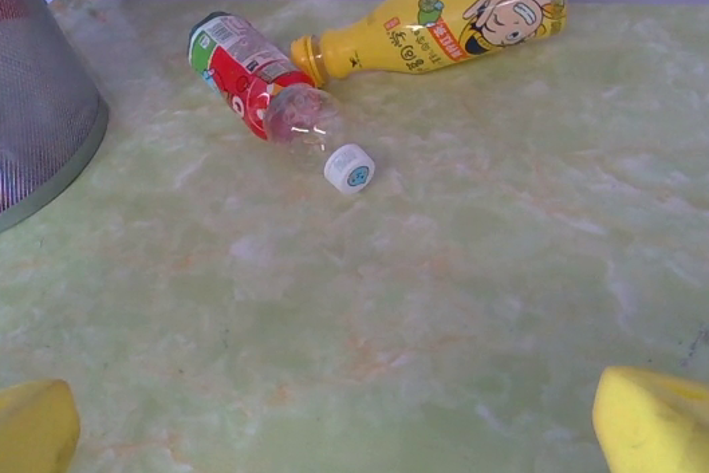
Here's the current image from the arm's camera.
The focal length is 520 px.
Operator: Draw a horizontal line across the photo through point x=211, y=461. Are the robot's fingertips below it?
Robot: no
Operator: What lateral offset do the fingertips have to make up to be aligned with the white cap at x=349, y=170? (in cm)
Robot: right 1.4 centimetres
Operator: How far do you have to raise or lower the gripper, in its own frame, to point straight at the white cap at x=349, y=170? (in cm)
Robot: down 5.5 centimetres
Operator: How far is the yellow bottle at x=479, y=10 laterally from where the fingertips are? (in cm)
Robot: right 10.9 centimetres
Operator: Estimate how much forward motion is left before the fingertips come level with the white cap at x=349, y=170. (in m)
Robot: around 0.243 metres
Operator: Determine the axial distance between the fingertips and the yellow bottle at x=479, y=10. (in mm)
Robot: around 326 millimetres
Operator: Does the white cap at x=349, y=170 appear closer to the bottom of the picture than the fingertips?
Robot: no
